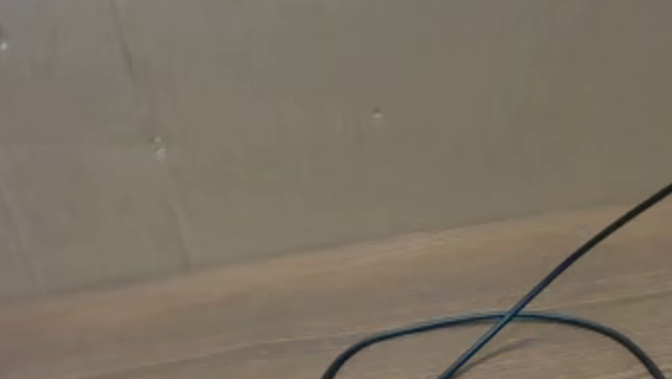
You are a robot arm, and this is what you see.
direct distance the spot at pixel [262, 126]–the spot at pixel [519, 107] (cm): 22
depth of the spot at pixel [634, 226] (cm): 54
the spot at pixel [402, 239] camera depth (cm): 61
the spot at pixel [475, 33] depth value (cm): 57
the spot at pixel [164, 258] distance from lens (cm): 65
